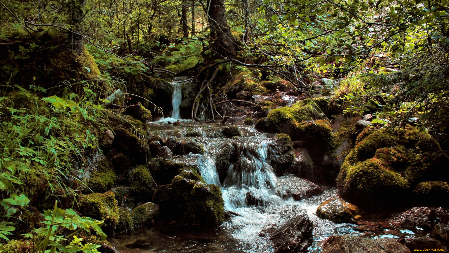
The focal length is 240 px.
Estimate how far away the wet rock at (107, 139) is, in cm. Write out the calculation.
Edge pixels: (110, 130), (104, 147)
Physical size ≈ 37.2 cm
Size in pixels = √((110 − 104)² + (147 − 130)²) = 18 px
Depth = focal length × physical size / size in pixels = 240 × 37.2 / 18 = 496.0 cm
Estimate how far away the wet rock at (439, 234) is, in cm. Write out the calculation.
Edge pixels: (432, 229), (447, 239)
Physical size ≈ 24.7 cm
Size in pixels = √((447 − 432)² + (239 − 229)²) = 18 px
Depth = focal length × physical size / size in pixels = 240 × 24.7 / 18 = 329.3 cm
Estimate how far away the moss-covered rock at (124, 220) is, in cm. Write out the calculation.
Edge pixels: (124, 208), (124, 232)
Physical size ≈ 38.3 cm
Size in pixels = 232 − 208 = 24 px
Depth = focal length × physical size / size in pixels = 240 × 38.3 / 24 = 383.0 cm
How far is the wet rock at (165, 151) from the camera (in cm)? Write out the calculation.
Edge pixels: (156, 152), (172, 152)
Physical size ≈ 34.4 cm
Size in pixels = 172 − 156 = 16 px
Depth = focal length × physical size / size in pixels = 240 × 34.4 / 16 = 516.0 cm
